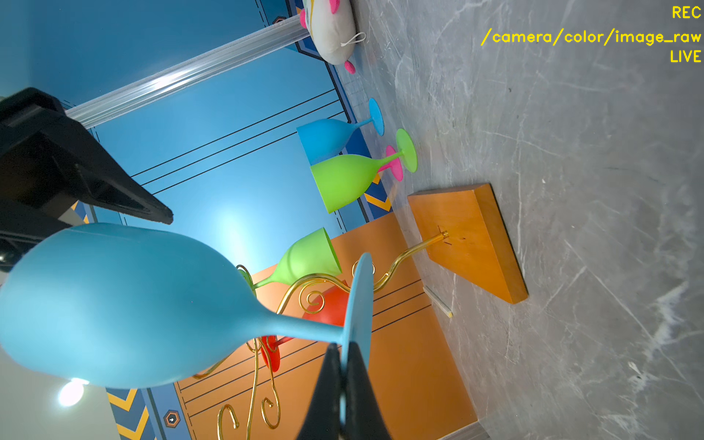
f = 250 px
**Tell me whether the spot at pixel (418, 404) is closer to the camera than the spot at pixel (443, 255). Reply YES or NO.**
NO.

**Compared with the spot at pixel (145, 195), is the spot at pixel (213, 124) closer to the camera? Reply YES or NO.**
NO.

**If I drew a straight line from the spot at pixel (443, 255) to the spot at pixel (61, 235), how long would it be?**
15.7 inches.

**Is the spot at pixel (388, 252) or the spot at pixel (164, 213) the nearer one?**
The spot at pixel (164, 213).

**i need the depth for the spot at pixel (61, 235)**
4.1 inches.

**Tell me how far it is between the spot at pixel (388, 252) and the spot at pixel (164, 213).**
24.3 inches.

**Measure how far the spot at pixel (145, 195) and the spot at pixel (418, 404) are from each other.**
32.1 inches.

